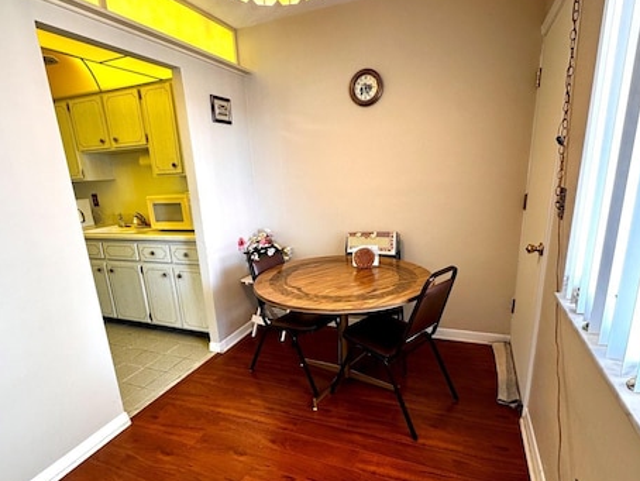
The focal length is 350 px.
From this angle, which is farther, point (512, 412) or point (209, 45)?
point (209, 45)

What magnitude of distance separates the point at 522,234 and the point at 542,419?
1368 millimetres

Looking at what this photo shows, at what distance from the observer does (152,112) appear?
3075mm

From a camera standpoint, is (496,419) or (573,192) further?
(496,419)

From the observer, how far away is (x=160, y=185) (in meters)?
3.60

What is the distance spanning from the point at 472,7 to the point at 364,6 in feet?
2.46

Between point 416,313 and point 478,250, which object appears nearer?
point 416,313

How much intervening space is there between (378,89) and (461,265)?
1.49 metres

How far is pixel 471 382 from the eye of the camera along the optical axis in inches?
88.8

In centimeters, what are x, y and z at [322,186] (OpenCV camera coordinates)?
(1, -44, 308)

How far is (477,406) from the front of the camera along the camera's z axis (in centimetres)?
201

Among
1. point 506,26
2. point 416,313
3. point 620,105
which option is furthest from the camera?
point 506,26

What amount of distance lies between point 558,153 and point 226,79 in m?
2.41

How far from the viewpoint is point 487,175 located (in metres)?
2.63

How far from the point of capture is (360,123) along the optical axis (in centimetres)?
289

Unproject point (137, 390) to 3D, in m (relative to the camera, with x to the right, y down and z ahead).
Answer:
(-1.27, 1.05, 2.32)

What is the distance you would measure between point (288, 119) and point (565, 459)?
2846 millimetres

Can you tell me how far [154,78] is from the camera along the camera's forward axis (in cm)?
310

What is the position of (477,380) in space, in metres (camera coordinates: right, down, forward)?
(1.05, 0.95, 2.28)

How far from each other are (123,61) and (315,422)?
9.68 ft

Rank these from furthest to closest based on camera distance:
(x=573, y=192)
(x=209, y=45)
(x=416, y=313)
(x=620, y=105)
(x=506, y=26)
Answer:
1. (x=209, y=45)
2. (x=506, y=26)
3. (x=416, y=313)
4. (x=573, y=192)
5. (x=620, y=105)

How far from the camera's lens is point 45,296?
1614mm

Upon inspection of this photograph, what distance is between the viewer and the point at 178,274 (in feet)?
9.74
